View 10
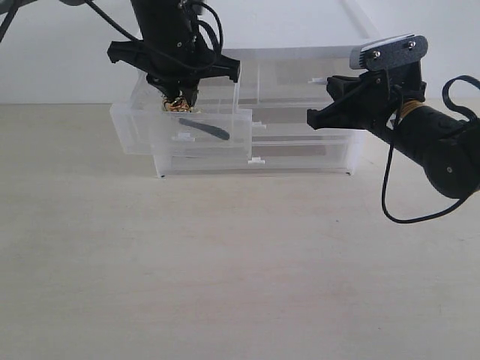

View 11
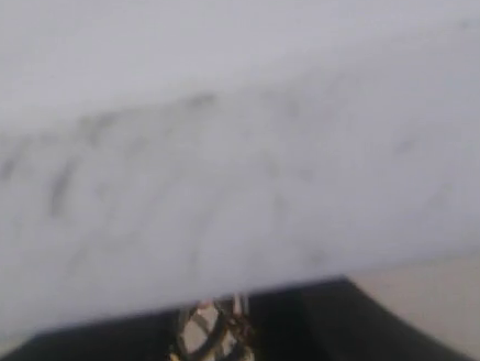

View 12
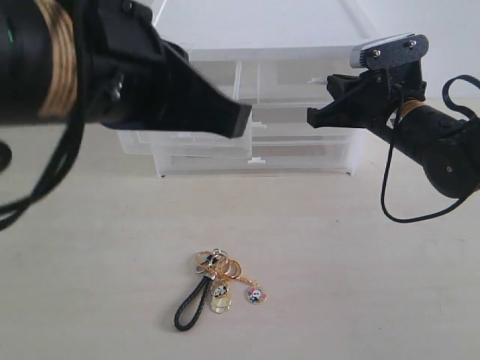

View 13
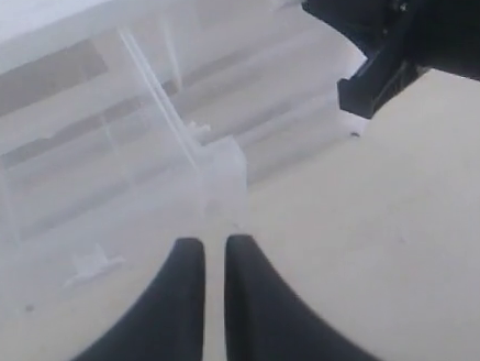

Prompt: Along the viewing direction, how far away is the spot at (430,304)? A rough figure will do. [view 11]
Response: It's roughly 0.29 m from the lens.

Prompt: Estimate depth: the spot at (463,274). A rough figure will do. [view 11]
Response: Somewhere near 0.29 m.

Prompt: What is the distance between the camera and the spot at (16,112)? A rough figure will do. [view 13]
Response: It's roughly 0.33 m from the lens.

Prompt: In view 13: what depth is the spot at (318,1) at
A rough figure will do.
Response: Roughly 0.36 m.

